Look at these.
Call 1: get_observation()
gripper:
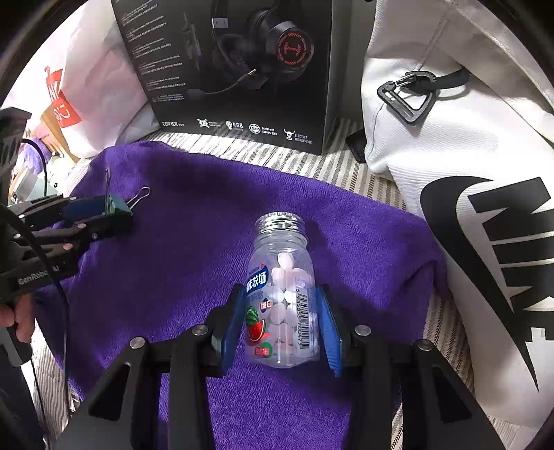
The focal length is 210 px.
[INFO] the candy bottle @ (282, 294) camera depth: 0.092 metres
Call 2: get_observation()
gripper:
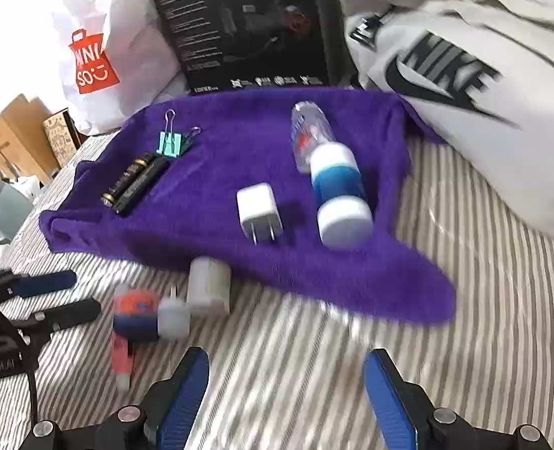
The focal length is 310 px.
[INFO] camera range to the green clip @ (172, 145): 0.332 metres
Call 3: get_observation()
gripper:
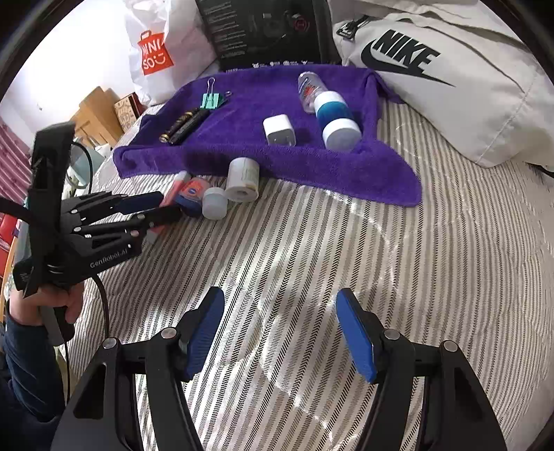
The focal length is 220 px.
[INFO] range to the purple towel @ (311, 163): 0.162 metres
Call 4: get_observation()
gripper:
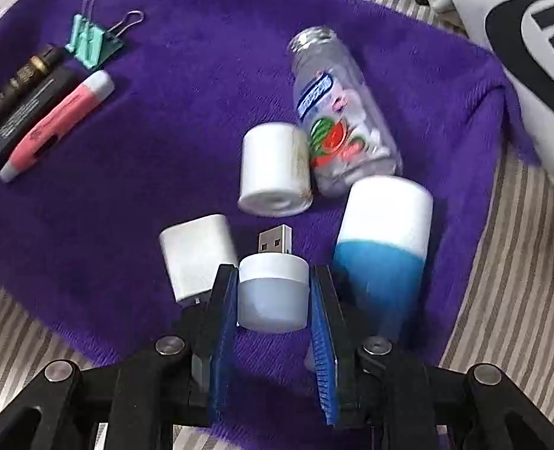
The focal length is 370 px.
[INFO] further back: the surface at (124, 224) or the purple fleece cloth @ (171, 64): The purple fleece cloth @ (171, 64)
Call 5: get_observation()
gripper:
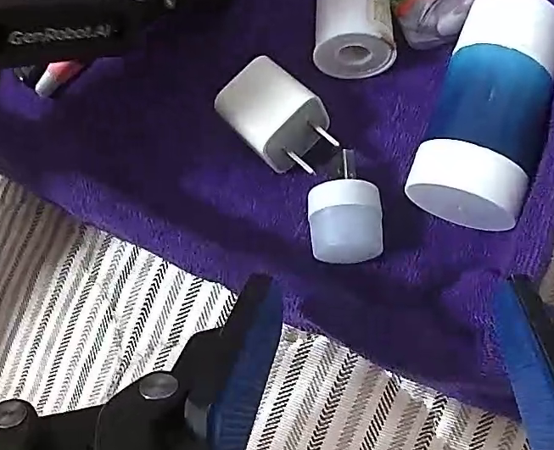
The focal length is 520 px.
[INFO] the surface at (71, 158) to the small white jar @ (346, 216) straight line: 0.136 metres
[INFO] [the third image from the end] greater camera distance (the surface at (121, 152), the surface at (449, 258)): The surface at (121, 152)
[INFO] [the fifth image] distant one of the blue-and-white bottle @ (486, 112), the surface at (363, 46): The surface at (363, 46)
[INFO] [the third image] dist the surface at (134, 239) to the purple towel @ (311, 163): 0.147 metres
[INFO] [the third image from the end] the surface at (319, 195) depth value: 0.182 metres
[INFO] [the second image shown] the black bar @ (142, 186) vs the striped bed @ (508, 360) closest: The striped bed
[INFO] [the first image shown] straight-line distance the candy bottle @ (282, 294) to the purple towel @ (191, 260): 0.082 metres
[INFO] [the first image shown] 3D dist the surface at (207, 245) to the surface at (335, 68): 0.163 metres
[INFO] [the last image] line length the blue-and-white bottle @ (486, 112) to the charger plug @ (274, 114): 0.068 metres
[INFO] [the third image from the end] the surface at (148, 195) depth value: 0.205 metres
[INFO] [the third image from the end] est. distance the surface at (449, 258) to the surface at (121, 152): 0.410 metres
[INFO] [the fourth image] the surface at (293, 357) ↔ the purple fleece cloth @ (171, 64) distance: 0.173 metres
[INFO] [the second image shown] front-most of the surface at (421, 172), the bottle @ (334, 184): The bottle @ (334, 184)
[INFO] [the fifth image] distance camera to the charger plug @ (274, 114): 0.169 metres
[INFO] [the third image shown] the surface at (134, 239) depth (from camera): 0.133 metres
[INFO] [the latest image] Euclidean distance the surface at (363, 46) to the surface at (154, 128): 0.096 metres
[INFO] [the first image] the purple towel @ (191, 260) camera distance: 0.141 metres
